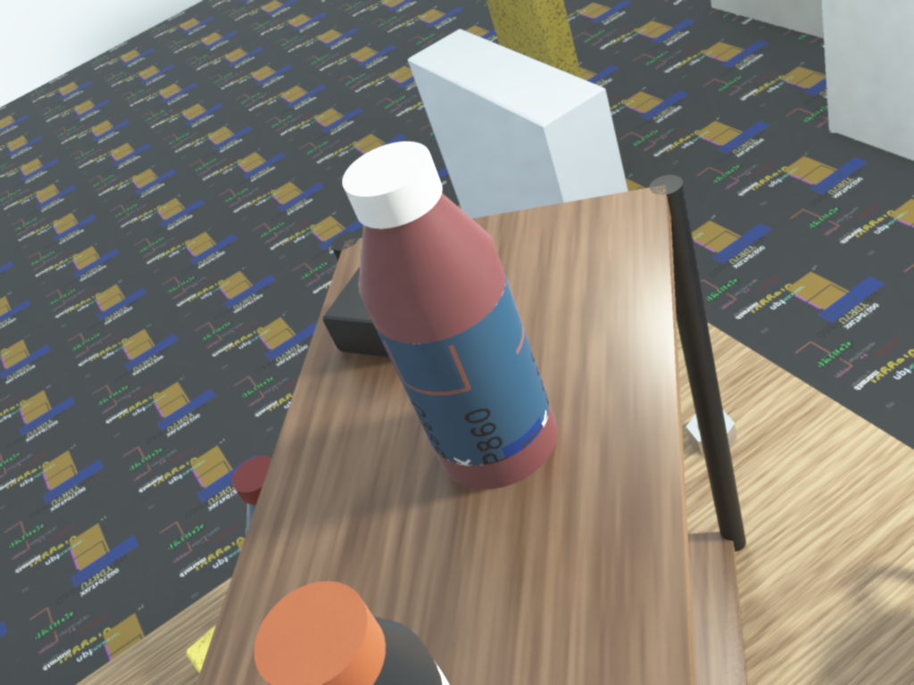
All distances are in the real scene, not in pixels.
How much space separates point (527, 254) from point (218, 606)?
46.6cm

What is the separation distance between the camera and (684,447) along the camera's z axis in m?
0.774

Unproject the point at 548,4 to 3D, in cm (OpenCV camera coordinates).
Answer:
(20.3, -75.1, 215.2)

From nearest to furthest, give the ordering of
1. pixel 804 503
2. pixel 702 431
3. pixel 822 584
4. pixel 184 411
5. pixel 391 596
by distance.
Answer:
pixel 391 596
pixel 702 431
pixel 822 584
pixel 804 503
pixel 184 411

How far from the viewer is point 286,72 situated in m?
3.696

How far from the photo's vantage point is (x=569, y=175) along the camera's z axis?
183.9 centimetres

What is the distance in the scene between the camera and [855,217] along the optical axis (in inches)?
84.82

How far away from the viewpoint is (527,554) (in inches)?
14.05

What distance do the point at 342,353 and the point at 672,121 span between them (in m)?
2.352

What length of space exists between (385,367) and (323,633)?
22.7 centimetres

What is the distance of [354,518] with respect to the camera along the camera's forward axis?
1.296 ft

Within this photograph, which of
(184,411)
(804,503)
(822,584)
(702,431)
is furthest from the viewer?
(184,411)

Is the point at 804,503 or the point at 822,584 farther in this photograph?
the point at 804,503

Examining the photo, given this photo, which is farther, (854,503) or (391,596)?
(854,503)

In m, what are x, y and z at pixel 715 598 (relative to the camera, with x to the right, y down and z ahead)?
(0.174, 0.173, 0.655)

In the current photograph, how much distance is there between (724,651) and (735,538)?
86 millimetres

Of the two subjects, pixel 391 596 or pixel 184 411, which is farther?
pixel 184 411

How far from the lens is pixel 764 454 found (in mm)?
745

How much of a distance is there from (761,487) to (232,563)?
57.08 inches

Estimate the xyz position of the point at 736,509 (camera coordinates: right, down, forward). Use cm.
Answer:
(19.1, 11.4, 66.3)

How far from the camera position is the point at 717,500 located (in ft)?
2.158

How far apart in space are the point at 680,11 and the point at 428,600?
10.074ft

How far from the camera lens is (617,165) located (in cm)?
189.1
